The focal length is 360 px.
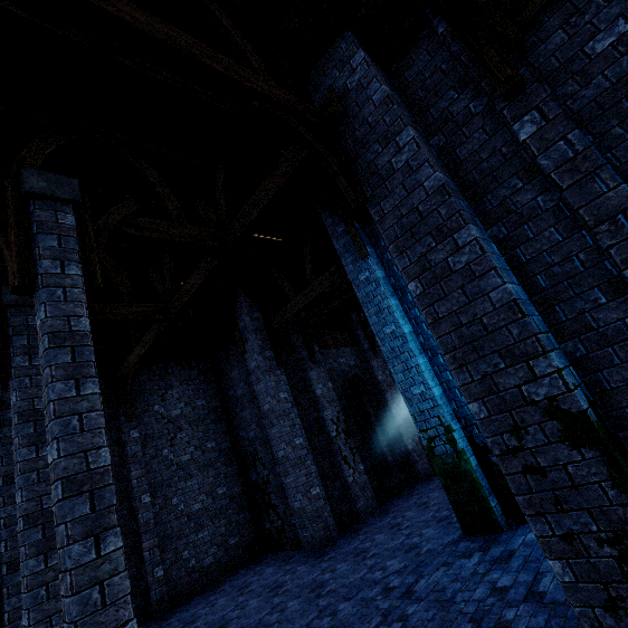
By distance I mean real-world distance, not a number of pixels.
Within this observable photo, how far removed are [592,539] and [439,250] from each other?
3073 mm

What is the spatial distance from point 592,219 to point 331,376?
11.2m

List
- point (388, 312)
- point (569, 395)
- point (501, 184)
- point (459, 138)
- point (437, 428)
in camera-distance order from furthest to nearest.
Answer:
point (388, 312) > point (437, 428) > point (459, 138) > point (501, 184) > point (569, 395)

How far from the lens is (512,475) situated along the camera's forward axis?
3.70 m

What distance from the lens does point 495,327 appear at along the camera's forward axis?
3794 mm

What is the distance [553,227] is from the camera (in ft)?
12.6

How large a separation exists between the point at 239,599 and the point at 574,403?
29.5ft

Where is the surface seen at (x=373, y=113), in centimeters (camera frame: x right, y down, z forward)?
(81, -272, 482)

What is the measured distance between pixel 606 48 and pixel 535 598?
20.6 feet

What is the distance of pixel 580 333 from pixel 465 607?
4005 millimetres

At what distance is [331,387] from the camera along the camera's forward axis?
13.4 metres

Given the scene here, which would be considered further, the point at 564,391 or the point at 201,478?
the point at 201,478

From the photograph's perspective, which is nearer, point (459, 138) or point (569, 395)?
point (569, 395)

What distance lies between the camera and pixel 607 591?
3.19 meters

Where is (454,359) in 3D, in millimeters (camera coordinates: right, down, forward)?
(1590, 511, 4101)

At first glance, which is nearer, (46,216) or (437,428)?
(46,216)

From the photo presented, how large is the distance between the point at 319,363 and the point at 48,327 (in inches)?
398

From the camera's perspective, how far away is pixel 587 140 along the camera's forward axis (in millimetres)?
3611

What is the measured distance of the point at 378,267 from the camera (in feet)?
28.6

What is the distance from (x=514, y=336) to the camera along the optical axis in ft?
12.0

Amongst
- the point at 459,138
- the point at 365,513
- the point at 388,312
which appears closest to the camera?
the point at 459,138

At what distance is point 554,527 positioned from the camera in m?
3.45

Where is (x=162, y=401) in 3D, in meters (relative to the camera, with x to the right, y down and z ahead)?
(-5.28, 3.05, 12.39)
